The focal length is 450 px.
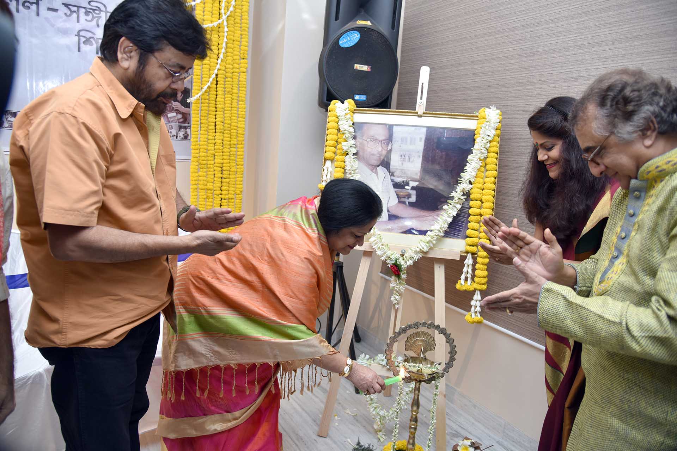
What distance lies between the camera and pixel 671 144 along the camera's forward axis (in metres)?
0.97

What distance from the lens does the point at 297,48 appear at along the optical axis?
3018mm

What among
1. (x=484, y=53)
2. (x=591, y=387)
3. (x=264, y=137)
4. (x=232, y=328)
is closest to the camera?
(x=591, y=387)

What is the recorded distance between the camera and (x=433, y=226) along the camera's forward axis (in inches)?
90.0

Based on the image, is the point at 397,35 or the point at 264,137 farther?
the point at 264,137

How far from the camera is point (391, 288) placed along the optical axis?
93.4 inches

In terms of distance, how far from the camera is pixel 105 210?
1097 millimetres

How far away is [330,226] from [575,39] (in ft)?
4.88

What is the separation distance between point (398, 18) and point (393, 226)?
1.30 m

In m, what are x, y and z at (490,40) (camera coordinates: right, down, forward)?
(0.84, -1.02, 2.49)

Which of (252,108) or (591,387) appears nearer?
(591,387)

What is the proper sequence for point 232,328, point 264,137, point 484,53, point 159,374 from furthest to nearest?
point 264,137 > point 484,53 > point 159,374 > point 232,328

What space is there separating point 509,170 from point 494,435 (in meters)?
1.43

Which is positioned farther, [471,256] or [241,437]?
[471,256]

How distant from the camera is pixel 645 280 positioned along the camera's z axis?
960 mm

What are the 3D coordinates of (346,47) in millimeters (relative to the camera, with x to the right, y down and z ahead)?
(48, -1027, 2600)

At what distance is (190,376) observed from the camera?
1613 millimetres

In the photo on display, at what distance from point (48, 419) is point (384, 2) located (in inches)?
107

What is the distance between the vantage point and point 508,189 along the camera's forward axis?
2453 mm

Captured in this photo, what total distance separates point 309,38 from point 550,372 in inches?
96.9

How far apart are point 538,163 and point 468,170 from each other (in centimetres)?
39

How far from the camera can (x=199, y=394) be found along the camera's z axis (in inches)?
61.2

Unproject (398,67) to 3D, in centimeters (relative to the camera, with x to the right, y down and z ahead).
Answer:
(41, -106, 303)
